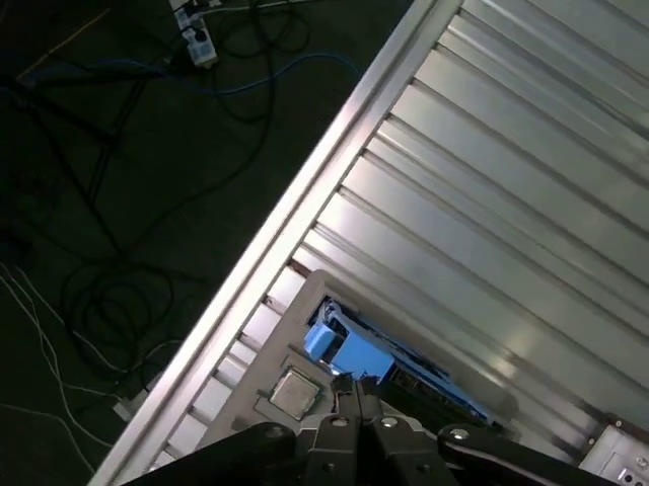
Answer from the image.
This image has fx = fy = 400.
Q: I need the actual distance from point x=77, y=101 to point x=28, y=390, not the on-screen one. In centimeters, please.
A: ~88.8 cm.
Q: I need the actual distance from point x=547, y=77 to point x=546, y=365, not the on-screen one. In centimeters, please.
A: ~26.3 cm.
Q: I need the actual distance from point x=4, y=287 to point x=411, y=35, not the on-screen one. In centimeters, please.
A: ~138.2 cm.
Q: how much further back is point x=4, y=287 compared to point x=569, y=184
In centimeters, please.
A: ~84.4 cm.
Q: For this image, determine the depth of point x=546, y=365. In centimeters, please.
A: ~35.7 cm.
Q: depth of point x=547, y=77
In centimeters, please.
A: ~36.5 cm.
